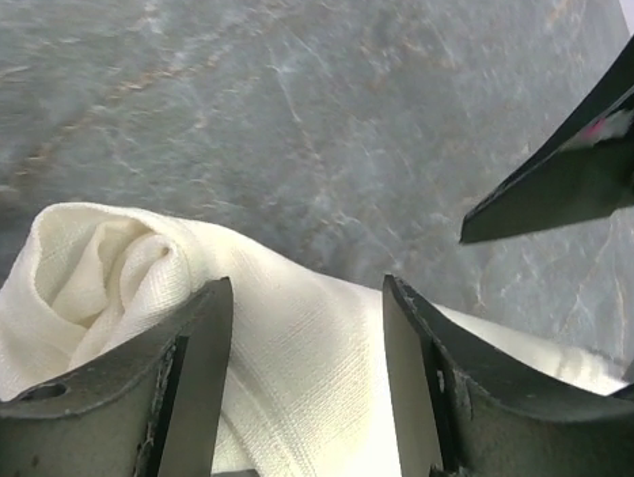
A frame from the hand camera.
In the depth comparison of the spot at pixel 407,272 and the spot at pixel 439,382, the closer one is the spot at pixel 439,382.
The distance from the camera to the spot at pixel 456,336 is 10.0 cm.
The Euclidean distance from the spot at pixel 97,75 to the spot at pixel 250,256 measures 7.1 cm.
